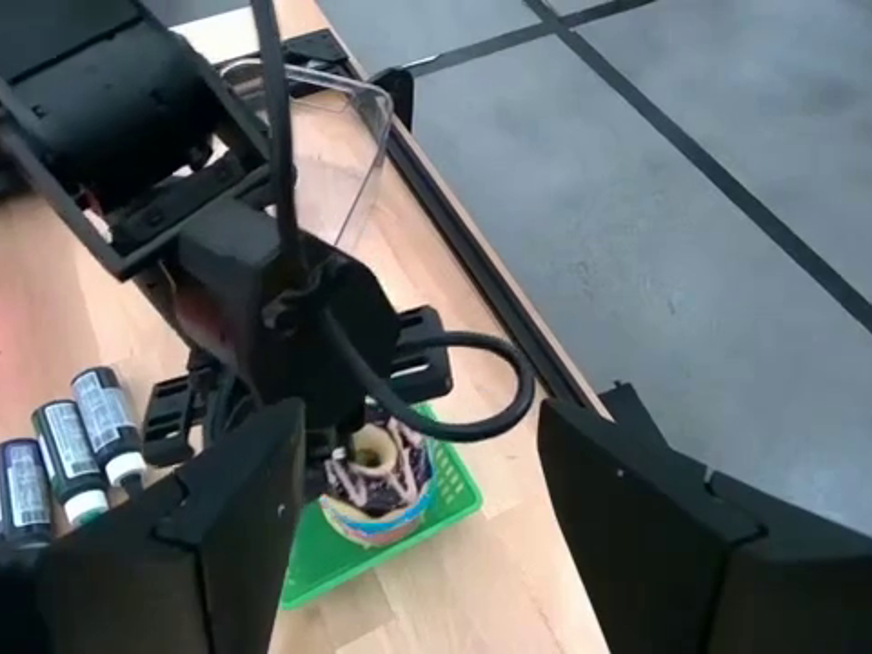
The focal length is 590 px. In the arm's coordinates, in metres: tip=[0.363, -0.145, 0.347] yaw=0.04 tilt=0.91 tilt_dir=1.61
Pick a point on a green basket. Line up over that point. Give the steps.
Green basket: at (329, 560)
Going straight down, the gripper lands at: (392, 614)
Gap right in the picture: about -0.045 m
Gap up in the picture: about 0.034 m
Picture right, in the arm's axes = (cos(yaw), sin(yaw)) = (cos(0.04), sin(0.04)) = (0.999, 0.040)
Picture up, in the arm's axes = (-sin(yaw), cos(yaw)) = (-0.040, 0.999)
Move = gap right * picture right + gap up * picture up = -0.045 * (0.999, 0.040) + 0.034 * (-0.040, 0.999) = (-0.046, 0.032) m
Goal = tip + move = (0.363, -0.145) + (-0.046, 0.032) = (0.317, -0.113) m
Length of the move = sqrt((-0.046)^2 + 0.032^2) = 0.056 m
Lined up to begin with (within 0.02 m)? 0.056 >= 0.02, so no
